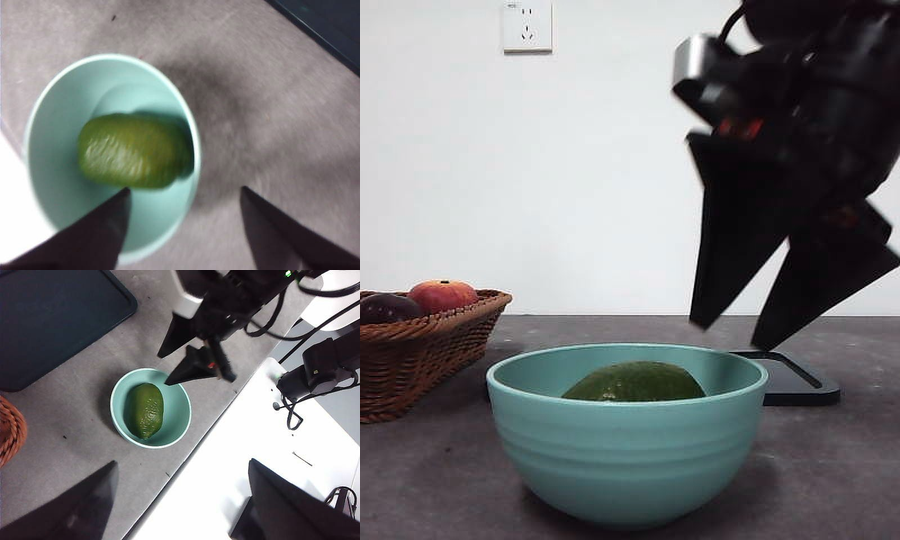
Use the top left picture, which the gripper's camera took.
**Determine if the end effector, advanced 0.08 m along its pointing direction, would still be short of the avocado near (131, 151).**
no

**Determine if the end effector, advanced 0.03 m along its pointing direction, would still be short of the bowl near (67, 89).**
yes

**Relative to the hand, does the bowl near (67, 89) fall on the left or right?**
left

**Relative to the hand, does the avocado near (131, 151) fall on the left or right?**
left

